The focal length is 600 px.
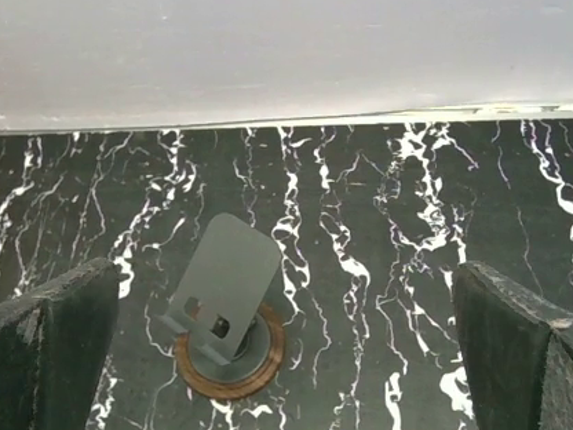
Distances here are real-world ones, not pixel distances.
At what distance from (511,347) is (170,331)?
0.459 m

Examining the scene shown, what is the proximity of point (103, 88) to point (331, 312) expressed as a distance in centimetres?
34.4

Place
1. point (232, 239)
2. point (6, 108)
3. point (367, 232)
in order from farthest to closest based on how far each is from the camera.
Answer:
point (6, 108), point (367, 232), point (232, 239)

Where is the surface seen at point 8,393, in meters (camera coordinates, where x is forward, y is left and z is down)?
(0.098, 0.045, 0.029)

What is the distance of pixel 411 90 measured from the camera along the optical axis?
63.7 cm

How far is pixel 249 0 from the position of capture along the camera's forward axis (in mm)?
555

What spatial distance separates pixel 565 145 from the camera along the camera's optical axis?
609 mm

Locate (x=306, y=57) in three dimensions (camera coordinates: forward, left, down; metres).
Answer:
(0.607, -0.021, -0.161)

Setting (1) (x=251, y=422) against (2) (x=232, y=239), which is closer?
(2) (x=232, y=239)

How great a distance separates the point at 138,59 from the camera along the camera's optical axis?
0.617 metres

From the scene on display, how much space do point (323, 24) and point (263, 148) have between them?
14.3 cm

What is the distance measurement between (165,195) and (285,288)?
0.165 metres

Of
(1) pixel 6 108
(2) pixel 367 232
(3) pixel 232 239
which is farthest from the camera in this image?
(1) pixel 6 108

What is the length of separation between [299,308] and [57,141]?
0.338m

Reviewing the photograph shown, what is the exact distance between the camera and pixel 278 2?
1.823 ft

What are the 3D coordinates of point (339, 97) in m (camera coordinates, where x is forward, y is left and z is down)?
(0.645, -0.058, -0.128)

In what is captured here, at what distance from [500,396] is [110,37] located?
1.862 ft

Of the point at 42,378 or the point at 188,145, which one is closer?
the point at 42,378

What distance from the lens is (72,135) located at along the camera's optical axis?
2.202 ft

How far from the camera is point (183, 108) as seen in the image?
2.176ft

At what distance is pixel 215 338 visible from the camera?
1.480ft

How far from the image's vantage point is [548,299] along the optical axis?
20.47 inches

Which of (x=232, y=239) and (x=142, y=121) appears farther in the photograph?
(x=142, y=121)
